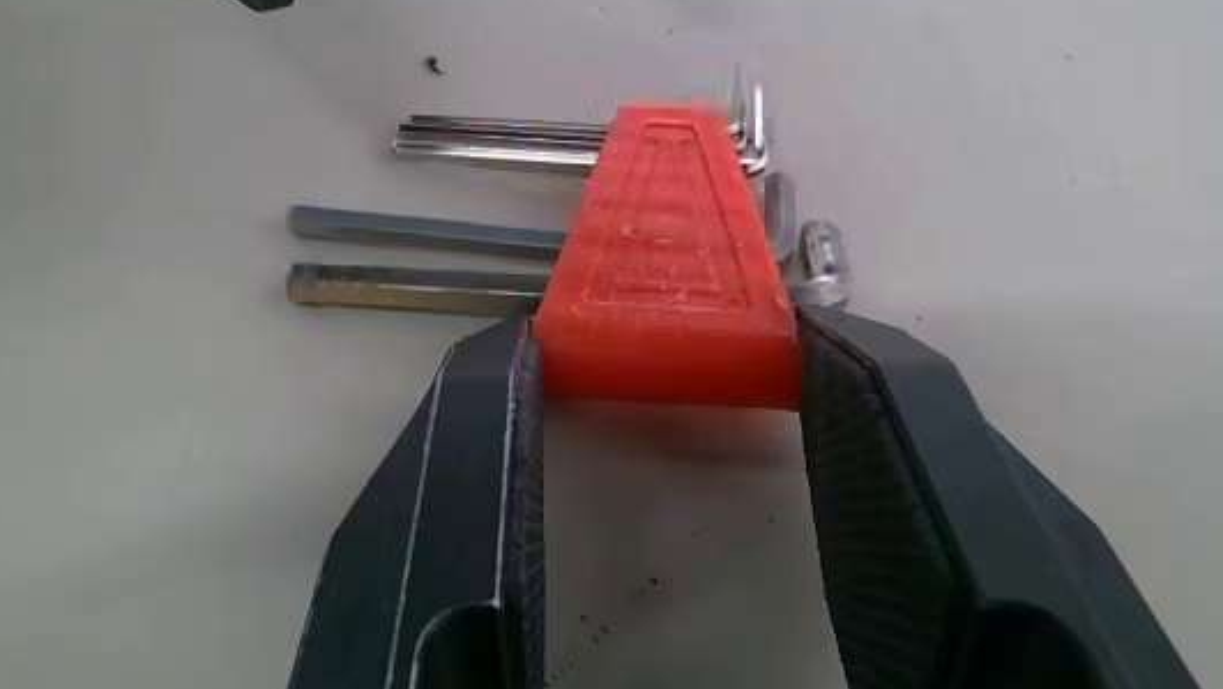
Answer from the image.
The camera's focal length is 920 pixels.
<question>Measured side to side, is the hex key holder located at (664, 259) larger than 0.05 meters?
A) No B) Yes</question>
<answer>A</answer>
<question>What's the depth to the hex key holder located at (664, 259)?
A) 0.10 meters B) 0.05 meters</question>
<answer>A</answer>
